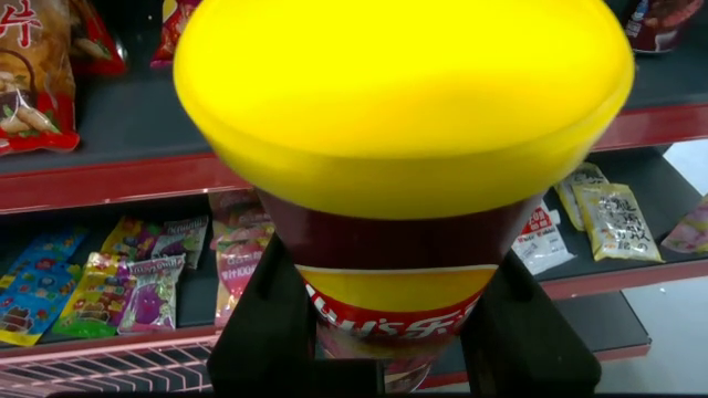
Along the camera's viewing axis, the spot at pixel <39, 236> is 0.794 m out.
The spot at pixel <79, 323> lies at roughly 0.675 m from the camera.
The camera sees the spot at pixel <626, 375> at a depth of 1.028 m.
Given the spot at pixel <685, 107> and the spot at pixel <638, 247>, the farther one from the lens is the spot at pixel <638, 247>.
